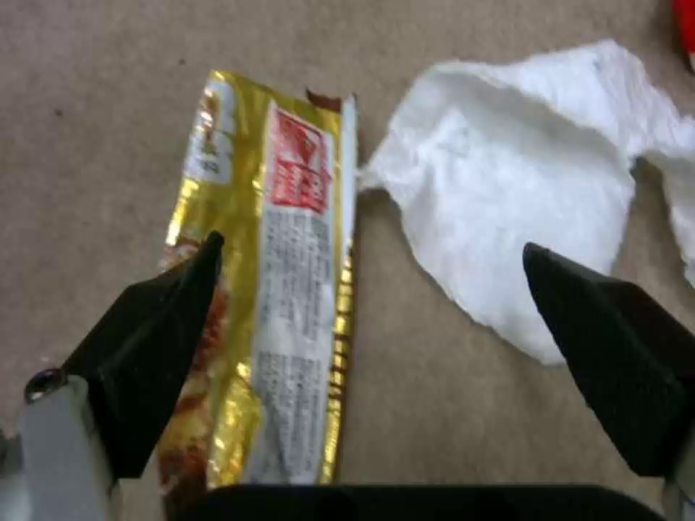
[request] For this image, determine the depth of the yellow snack wrapper seen at (289, 289).
[reply] Approx. 5.7 inches
[request] Is it the white tissue seen at (520, 188) or pixel (375, 40) that's closer to the camera?
[reply] The white tissue seen at (520, 188)
[request] I need the actual distance from the white tissue seen at (520, 188) to the yellow snack wrapper seen at (289, 289), not the on-screen one.
[reply] Approx. 4.3 inches
[request] Compute the norm of the vector from pixel (582, 110) to pixel (298, 410).
[reply] Approx. 6.2 inches
[request] What's the depth to pixel (582, 110)?
[reply] Approx. 6.2 inches
